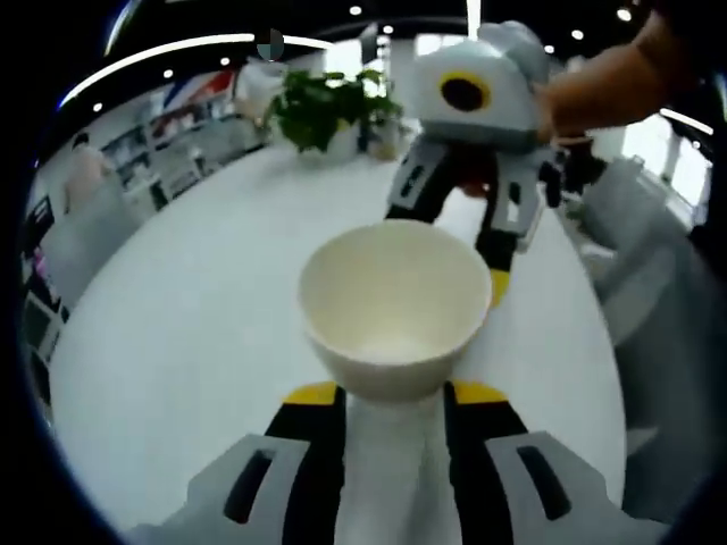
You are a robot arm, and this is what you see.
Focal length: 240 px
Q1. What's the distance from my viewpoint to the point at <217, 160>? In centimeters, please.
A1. Depth: 127.9 cm.

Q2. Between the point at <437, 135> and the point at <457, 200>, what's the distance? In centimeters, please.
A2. They're about 30.3 cm apart.

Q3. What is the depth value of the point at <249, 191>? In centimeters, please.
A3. Approximately 51.8 cm.

